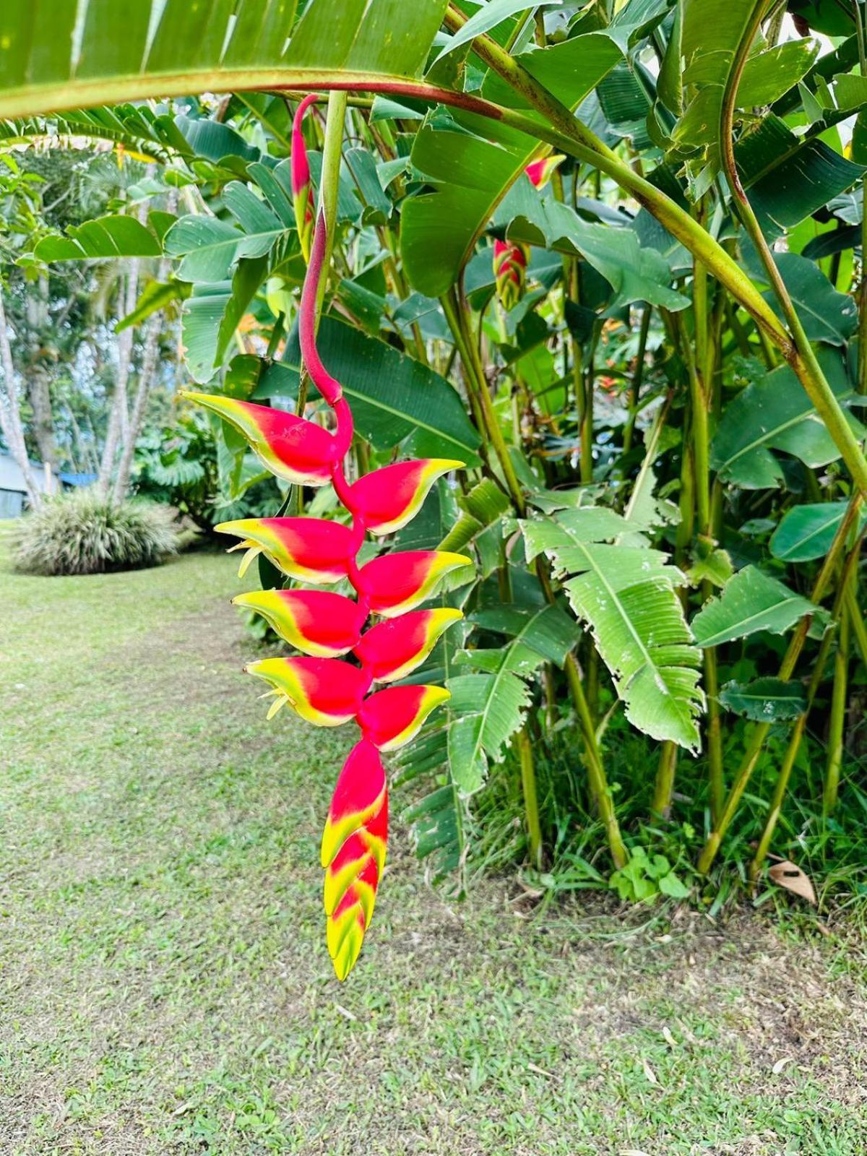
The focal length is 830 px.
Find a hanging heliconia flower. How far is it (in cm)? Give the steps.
Pixel: (346, 618)
Opposite edges: (304, 104), (352, 964)
Size in pixels = sqrt((352 - 304)^2 + (964 - 104)^2) = 861 px
True size ≈ 63.9 cm
Distance from the camera = focal length * true size / size in pixels = 830 * 63.9 / 861 = 61.6 cm
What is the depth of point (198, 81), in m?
0.57
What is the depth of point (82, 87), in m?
0.53
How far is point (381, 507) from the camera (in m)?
0.62
